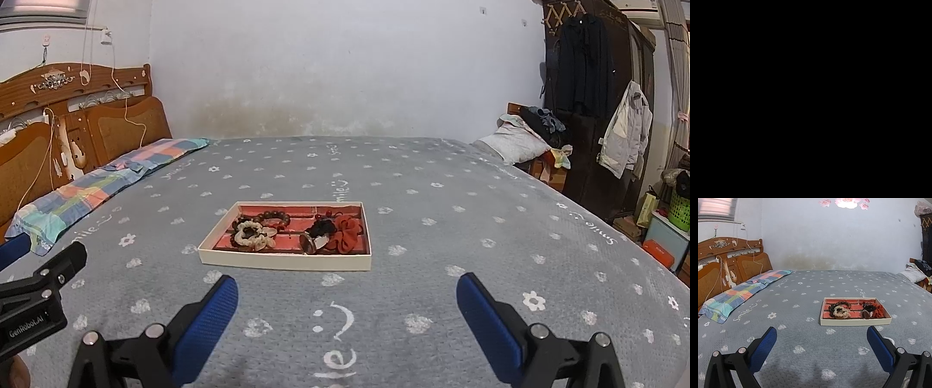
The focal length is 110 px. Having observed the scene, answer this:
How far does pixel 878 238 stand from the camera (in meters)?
1.423

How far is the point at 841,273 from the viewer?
1.441 m

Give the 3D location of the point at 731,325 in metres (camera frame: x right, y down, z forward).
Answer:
(-0.455, 0.167, 0.444)

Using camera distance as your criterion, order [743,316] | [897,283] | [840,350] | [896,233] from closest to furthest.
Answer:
[840,350]
[743,316]
[897,283]
[896,233]

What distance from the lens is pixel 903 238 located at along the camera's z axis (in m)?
1.311

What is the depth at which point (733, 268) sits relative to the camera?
0.955 m

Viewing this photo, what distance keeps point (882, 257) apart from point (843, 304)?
4.816ft

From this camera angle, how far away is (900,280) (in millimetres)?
1108

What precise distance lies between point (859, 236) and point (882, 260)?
1.845ft

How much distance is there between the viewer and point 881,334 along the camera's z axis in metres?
0.359

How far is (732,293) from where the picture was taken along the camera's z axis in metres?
0.729

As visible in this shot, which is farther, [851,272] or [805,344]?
[851,272]

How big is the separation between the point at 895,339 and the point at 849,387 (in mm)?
261

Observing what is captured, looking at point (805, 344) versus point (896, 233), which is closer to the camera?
point (805, 344)

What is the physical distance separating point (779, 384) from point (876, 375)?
263mm

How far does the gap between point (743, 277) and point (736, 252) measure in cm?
38.8

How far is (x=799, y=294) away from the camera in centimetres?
81.9

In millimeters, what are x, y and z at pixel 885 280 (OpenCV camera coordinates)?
(843, -161, 1112)

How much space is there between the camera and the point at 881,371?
20.6cm

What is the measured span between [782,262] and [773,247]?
0.337 metres

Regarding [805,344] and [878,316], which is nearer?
[805,344]

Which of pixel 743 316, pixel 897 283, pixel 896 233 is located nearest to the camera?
pixel 743 316

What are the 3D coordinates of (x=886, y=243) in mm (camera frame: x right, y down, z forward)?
(1196, -866, 1421)
